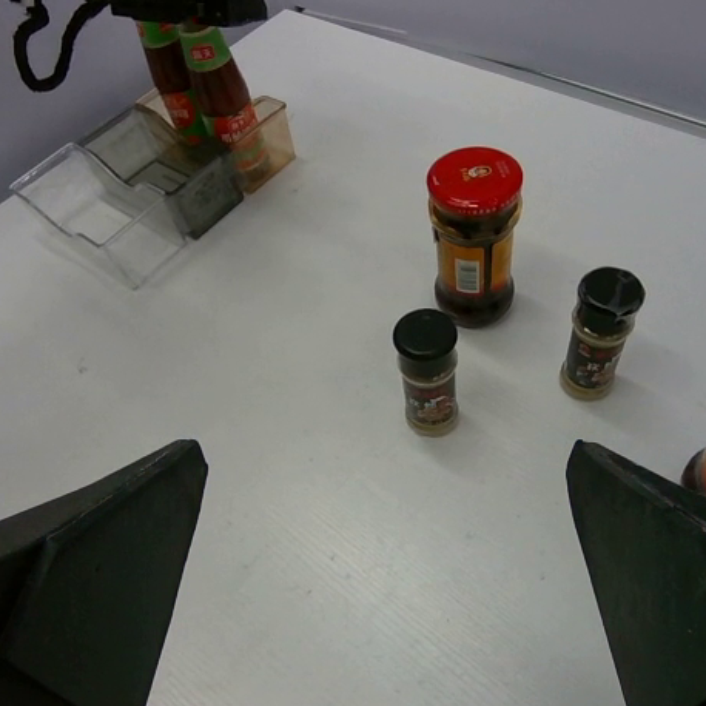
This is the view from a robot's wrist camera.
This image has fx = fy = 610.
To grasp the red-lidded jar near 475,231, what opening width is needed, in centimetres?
5.6 centimetres

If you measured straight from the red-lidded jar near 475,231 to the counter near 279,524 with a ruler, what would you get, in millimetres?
244 millimetres

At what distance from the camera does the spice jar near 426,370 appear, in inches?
15.0 inches

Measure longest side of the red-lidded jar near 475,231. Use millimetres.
139 millimetres

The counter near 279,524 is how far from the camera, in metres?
0.426 metres

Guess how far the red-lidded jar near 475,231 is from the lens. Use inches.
16.3 inches

